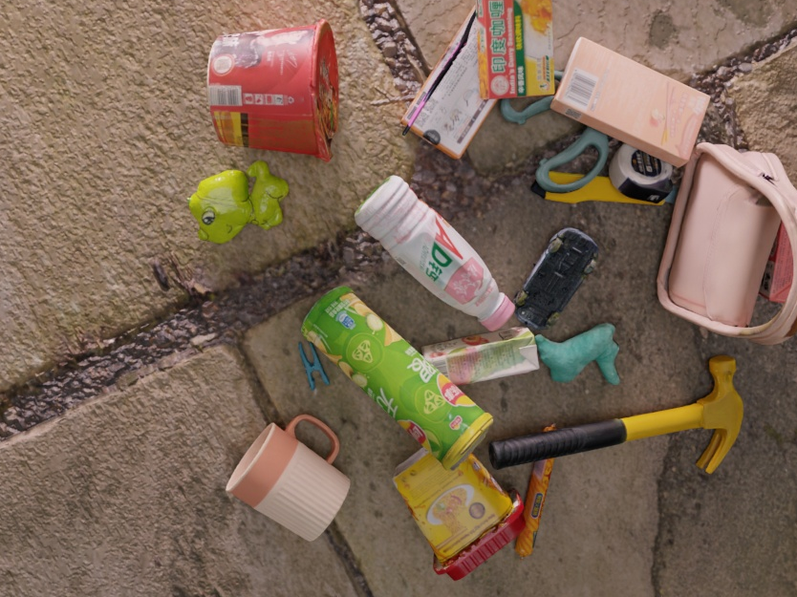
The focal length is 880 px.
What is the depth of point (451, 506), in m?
0.89
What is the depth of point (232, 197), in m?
0.91
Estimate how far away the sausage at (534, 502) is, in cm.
100.0
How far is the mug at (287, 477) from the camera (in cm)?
94.6
